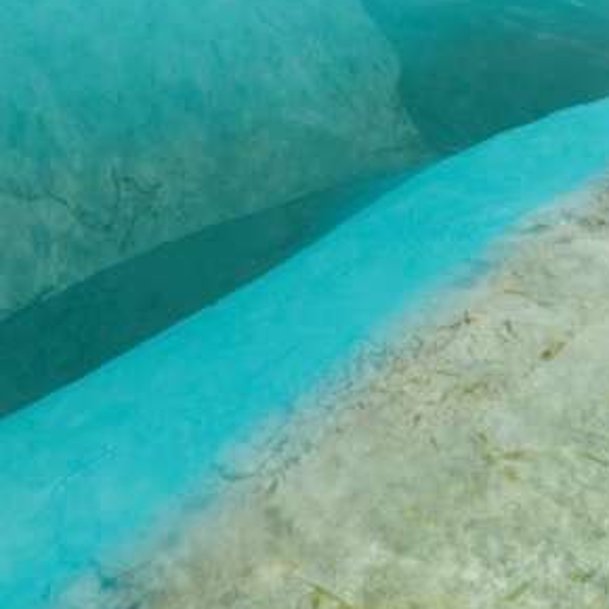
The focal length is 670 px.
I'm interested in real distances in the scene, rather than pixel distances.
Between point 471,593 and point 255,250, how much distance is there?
9.77 m

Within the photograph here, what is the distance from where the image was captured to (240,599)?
4.16 metres

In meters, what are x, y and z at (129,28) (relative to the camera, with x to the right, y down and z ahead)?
(-3.19, -5.27, 13.30)

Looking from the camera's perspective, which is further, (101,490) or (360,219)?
(360,219)

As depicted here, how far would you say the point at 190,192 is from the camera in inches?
554

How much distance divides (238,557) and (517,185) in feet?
16.6

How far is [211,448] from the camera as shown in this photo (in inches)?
207

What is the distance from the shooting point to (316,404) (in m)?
5.28

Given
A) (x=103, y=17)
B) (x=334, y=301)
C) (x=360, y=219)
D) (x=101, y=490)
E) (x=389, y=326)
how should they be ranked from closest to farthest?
1. (x=101, y=490)
2. (x=389, y=326)
3. (x=334, y=301)
4. (x=360, y=219)
5. (x=103, y=17)

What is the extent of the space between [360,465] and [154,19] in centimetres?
1138

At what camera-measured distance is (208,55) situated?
45.4 feet

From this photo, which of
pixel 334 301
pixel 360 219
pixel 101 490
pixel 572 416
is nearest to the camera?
pixel 572 416

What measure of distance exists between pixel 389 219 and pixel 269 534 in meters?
4.06

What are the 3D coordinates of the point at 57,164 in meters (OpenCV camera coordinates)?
(-4.41, -2.65, 13.50)

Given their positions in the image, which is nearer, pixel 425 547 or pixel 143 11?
pixel 425 547

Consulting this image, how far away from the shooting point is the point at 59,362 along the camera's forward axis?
45.3 feet

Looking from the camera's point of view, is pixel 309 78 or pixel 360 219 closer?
pixel 360 219

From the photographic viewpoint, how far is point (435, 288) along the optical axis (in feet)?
19.8

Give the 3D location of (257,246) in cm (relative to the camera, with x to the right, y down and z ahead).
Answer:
(-79, -114, 1323)

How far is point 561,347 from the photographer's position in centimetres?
521

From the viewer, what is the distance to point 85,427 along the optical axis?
20.0 ft

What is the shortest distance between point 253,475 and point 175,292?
355 inches

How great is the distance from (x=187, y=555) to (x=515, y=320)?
301 centimetres
